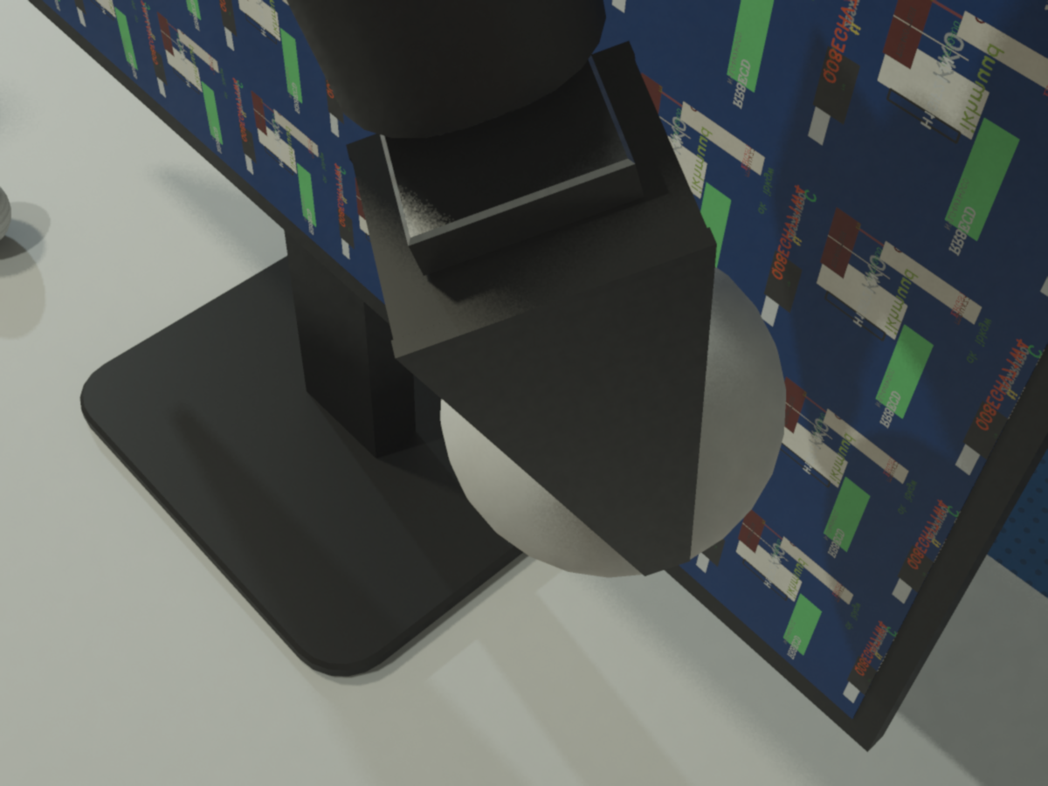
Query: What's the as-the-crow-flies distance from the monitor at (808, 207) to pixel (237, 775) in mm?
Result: 376mm.
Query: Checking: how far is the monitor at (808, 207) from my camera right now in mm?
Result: 331mm.
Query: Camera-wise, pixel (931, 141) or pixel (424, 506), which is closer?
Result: Pixel (931, 141).
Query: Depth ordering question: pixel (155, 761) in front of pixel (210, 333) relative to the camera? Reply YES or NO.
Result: YES.
